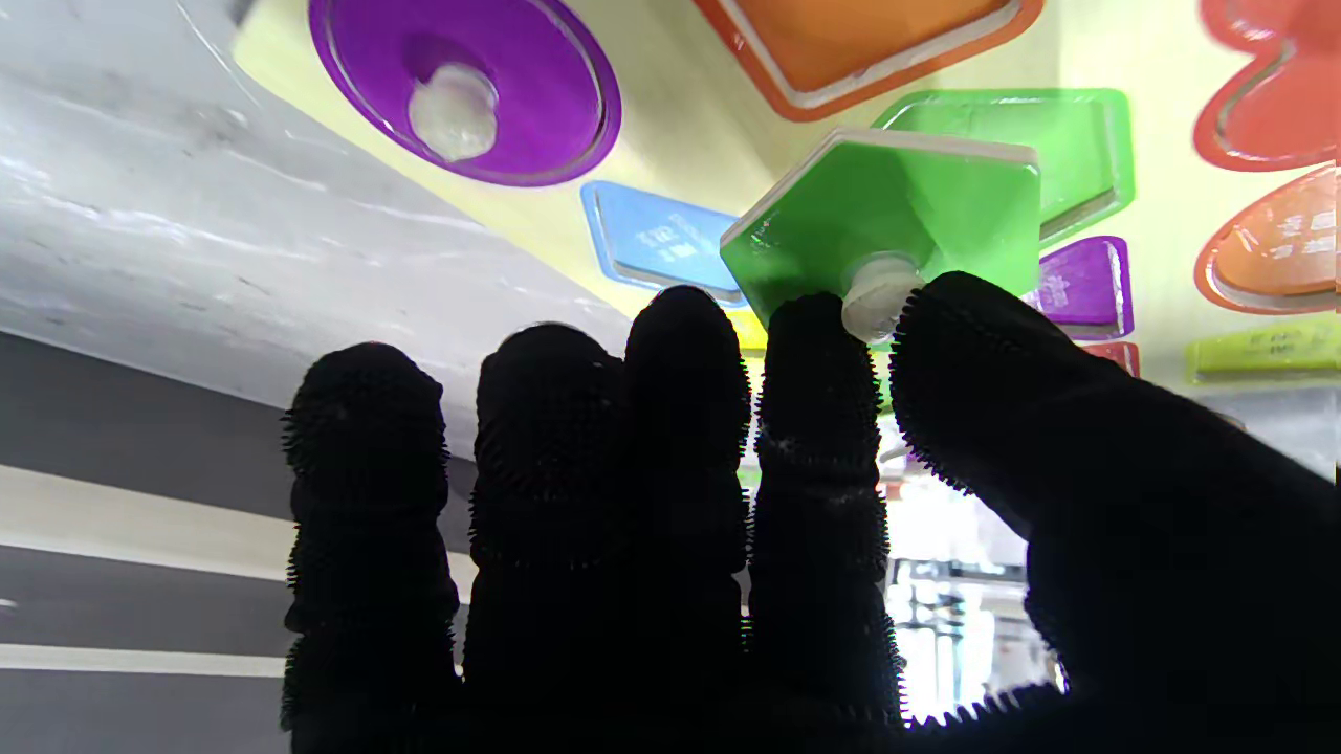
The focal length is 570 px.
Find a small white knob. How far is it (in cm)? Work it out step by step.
Location: (454, 103)
Edges: (409, 112), (495, 112)
Size in pixels = 495 − 409 = 86 px
True size ≈ 1.4 cm
Depth = focal length × true size ÷ size in pixels = 570 × 1.4 ÷ 86 = 9.3 cm
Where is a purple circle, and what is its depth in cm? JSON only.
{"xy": [383, 40], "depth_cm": 8.9}
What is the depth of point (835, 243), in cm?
9.5
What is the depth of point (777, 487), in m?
0.099
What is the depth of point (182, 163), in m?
0.134
